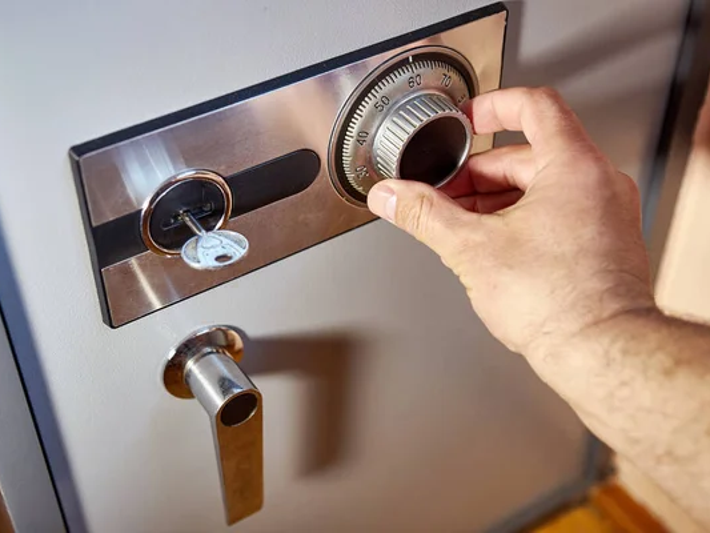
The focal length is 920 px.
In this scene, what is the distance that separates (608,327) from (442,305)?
0.23 metres

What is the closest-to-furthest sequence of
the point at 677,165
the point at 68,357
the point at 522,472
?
the point at 68,357 < the point at 677,165 < the point at 522,472

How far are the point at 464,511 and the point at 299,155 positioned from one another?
508 millimetres

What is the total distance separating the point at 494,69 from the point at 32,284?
0.99 feet

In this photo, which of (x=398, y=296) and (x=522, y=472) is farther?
(x=522, y=472)

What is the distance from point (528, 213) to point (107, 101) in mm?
223

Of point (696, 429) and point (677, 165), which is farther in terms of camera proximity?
point (677, 165)

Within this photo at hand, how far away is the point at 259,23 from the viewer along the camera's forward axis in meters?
0.46

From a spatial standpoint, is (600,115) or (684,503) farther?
(600,115)

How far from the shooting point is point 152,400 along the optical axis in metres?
0.57

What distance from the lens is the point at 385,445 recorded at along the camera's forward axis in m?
0.76

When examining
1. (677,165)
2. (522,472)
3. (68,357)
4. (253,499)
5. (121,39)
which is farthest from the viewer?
(522,472)

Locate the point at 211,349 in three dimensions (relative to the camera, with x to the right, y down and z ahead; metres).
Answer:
(-0.09, 0.05, 0.56)

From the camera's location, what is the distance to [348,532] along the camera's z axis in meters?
0.80

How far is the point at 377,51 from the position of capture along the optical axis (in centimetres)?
51

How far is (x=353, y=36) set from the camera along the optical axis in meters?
0.50

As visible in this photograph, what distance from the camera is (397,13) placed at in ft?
1.67

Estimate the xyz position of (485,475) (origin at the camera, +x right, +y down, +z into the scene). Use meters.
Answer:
(0.13, 0.20, 0.88)

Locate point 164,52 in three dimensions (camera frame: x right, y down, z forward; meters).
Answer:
(-0.09, -0.10, 0.44)

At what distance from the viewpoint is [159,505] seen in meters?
0.64

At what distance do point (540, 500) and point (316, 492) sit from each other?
335 millimetres

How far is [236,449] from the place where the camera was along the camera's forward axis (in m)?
0.57

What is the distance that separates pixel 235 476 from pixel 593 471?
53 centimetres
